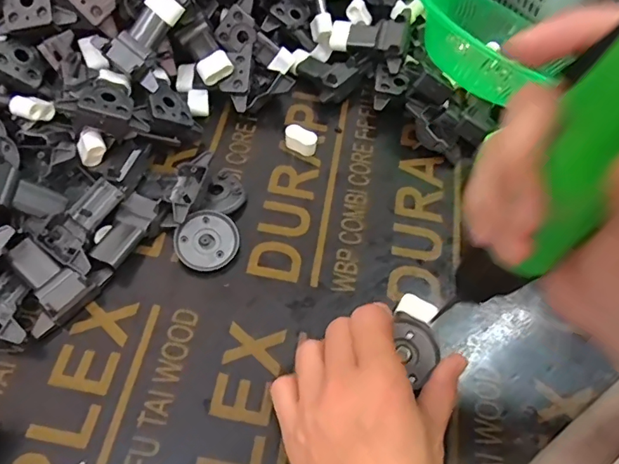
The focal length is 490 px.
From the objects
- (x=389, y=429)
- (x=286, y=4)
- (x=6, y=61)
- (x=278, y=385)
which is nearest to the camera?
(x=389, y=429)

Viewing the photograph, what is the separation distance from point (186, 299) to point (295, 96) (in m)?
0.205

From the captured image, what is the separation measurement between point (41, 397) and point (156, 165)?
0.178m

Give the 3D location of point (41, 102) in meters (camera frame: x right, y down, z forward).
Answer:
(-0.189, -0.092, 0.348)

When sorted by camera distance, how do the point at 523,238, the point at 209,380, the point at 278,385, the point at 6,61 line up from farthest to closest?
the point at 6,61, the point at 209,380, the point at 278,385, the point at 523,238

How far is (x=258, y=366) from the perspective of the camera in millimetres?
309

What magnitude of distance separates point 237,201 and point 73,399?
166 mm

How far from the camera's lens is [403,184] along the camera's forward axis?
1.268ft

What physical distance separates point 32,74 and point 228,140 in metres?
0.146

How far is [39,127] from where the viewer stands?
1.160 feet

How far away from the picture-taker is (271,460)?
0.281 metres

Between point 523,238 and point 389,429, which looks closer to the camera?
point 523,238

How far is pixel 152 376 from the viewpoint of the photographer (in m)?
0.301

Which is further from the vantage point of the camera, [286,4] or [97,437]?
[286,4]

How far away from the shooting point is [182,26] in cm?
38.4

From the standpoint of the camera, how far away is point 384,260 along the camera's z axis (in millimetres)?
349

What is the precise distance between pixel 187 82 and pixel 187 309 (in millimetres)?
196

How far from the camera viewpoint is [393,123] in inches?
16.16

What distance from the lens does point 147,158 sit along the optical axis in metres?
0.375

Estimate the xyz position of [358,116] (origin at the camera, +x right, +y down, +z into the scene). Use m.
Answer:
(0.041, -0.098, 0.418)

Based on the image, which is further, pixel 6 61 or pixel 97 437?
pixel 6 61

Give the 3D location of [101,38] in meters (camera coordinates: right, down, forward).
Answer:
(-0.156, -0.145, 0.369)

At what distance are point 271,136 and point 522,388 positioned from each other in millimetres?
260
